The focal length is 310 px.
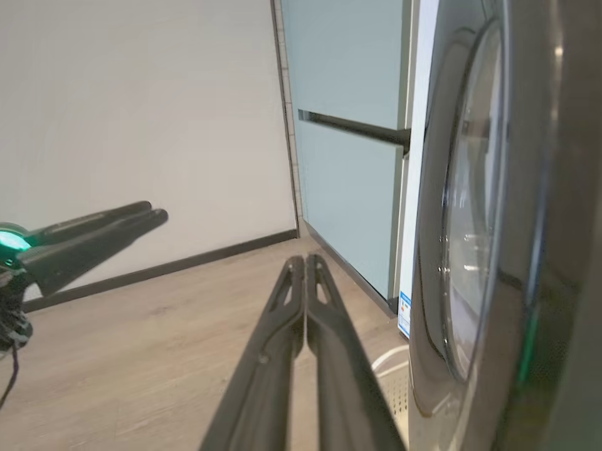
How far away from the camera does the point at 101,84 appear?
906 mm

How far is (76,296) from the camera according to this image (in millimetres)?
1025

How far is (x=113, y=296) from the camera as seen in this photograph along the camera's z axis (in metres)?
1.019

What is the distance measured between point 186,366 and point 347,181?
0.597m

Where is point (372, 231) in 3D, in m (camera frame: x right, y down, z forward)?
(0.157, 0.013, 0.684)

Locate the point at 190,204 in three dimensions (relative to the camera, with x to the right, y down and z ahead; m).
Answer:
(-0.400, -0.076, 1.114)

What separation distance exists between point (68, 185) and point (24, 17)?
47.6 centimetres

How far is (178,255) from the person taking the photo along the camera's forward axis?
1146mm

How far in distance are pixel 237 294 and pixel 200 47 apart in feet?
2.551

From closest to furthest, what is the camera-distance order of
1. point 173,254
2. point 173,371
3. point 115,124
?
point 173,371
point 115,124
point 173,254

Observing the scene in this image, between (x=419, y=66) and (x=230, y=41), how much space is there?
2.379 feet

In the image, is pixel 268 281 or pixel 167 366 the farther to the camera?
pixel 268 281

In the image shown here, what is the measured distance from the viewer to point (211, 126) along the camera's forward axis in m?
1.038

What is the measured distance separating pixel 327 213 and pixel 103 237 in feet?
2.455

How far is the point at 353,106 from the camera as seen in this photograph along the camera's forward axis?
62.4 cm

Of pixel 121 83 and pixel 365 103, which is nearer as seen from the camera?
pixel 365 103

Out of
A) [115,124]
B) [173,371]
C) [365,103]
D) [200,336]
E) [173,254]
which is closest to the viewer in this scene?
[365,103]

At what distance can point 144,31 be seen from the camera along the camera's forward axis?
2.908ft

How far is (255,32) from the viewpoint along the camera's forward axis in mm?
962

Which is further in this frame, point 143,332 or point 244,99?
point 244,99

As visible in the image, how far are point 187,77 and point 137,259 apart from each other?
25.35 inches

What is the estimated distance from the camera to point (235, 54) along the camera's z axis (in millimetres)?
971

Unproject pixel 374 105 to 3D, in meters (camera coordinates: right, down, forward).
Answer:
(0.134, -0.221, 0.560)
